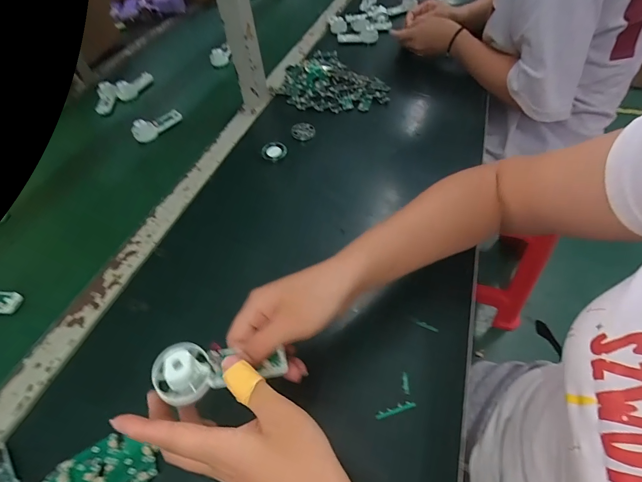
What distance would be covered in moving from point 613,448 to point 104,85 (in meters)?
0.91

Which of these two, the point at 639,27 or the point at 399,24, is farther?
the point at 399,24

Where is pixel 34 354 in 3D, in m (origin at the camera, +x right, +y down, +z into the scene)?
(-0.309, 0.122, 0.365)

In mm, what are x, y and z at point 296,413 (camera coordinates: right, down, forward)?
(-16, 113, 222)

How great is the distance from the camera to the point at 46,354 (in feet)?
1.20

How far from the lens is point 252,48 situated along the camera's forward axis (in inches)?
22.67

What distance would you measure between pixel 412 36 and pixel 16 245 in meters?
0.88

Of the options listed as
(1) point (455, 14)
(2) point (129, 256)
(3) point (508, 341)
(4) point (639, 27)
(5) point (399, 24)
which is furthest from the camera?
(3) point (508, 341)

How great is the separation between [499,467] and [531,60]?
22.27 inches

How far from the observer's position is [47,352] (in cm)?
36.6

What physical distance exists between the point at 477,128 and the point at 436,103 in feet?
0.32

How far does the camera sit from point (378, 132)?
62.1 cm

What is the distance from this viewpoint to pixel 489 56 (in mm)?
622

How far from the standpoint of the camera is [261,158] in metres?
0.53

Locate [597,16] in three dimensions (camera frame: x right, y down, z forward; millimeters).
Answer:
(395, -321, 485)

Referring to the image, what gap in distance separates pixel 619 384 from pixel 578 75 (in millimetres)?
555

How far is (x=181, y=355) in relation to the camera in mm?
239

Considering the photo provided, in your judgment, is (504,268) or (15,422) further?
(504,268)

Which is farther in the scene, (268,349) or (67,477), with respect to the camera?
(67,477)

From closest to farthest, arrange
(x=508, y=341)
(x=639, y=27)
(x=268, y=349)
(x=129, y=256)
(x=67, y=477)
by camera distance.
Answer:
1. (x=268, y=349)
2. (x=67, y=477)
3. (x=129, y=256)
4. (x=639, y=27)
5. (x=508, y=341)

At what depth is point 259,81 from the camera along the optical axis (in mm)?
625

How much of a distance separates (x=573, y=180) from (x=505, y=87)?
0.41 meters

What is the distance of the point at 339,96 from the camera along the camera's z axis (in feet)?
2.09
